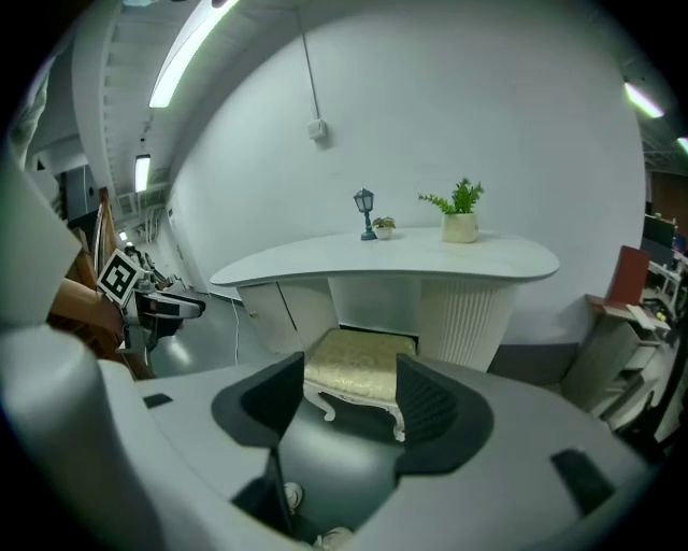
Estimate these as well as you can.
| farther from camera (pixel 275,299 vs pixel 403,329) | pixel 403,329 |
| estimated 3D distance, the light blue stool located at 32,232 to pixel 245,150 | not in this picture |
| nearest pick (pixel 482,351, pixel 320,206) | pixel 482,351 |
